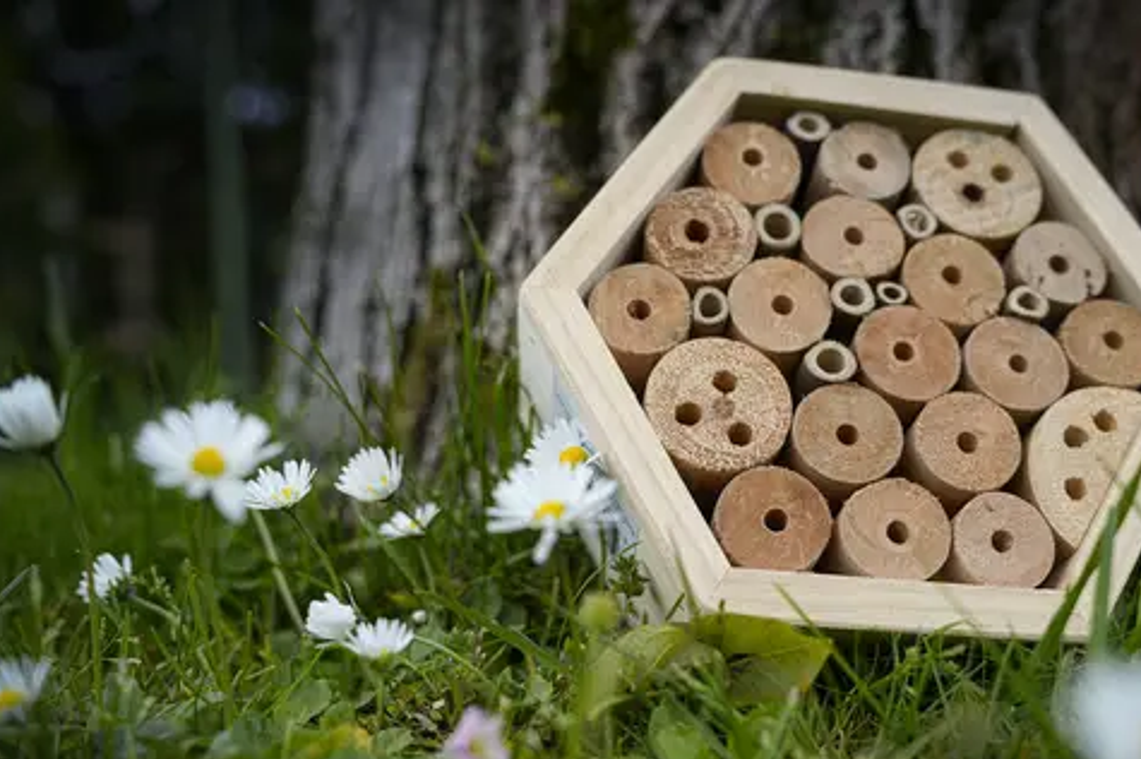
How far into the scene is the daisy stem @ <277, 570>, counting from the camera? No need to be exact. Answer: Around 39 cm
